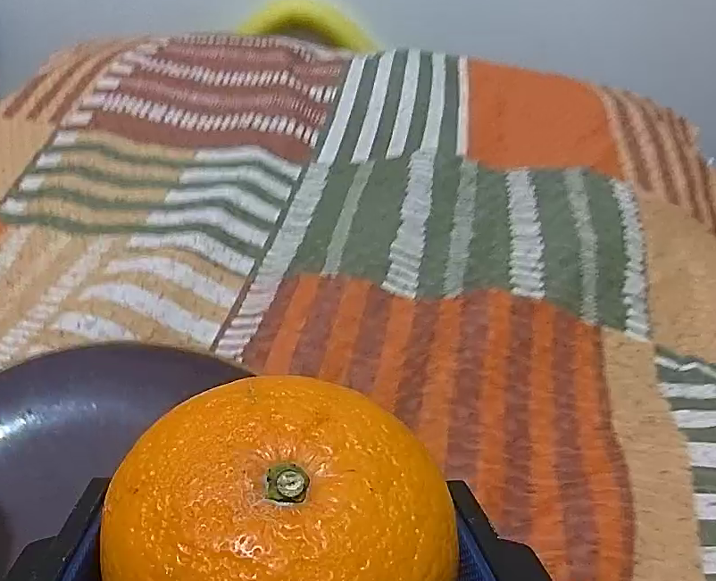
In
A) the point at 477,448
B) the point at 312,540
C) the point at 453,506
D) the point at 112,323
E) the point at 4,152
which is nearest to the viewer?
the point at 312,540

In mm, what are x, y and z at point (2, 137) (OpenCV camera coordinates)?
(-270, -129, 355)

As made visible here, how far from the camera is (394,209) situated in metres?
0.31

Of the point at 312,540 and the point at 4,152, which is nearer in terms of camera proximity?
the point at 312,540

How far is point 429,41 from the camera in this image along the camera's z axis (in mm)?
1114

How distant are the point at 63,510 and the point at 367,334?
5.76 inches

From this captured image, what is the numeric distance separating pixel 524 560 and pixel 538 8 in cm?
119.9

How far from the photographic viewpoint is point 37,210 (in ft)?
1.01

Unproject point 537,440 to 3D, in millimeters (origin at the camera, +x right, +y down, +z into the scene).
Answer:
(73, 57, 207)

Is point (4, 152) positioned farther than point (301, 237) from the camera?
Yes

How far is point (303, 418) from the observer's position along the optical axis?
0.09 m

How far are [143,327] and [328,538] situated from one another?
0.19 metres

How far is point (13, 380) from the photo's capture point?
0.602 feet

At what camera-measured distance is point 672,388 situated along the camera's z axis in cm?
24.1

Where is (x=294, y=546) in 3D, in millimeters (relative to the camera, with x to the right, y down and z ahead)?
(-8, 36, 72)

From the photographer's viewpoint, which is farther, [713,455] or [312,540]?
[713,455]

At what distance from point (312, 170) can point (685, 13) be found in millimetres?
1105

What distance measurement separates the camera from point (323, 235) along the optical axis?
0.988 feet

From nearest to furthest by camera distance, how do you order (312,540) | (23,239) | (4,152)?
(312,540) → (23,239) → (4,152)

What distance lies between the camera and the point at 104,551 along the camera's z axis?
7.8 cm

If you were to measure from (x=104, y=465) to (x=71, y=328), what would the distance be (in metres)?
0.08

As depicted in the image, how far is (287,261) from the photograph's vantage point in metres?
0.29

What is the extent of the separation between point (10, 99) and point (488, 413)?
43.9 cm
